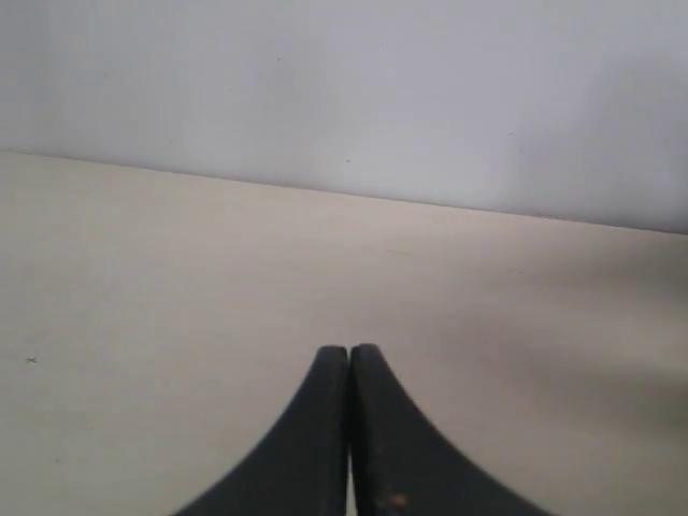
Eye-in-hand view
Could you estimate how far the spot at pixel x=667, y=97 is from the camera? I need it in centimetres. 61 centimetres, roughly.
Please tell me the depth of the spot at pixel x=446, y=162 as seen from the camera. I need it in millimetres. Estimated at 687 millimetres.
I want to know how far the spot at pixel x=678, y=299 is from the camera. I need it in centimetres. It's about 53 centimetres away.
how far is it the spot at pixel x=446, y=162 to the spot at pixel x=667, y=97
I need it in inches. My estimate is 10 inches.
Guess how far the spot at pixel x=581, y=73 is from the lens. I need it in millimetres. About 610 millimetres.
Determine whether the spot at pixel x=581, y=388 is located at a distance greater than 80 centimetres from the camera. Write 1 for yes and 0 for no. 0
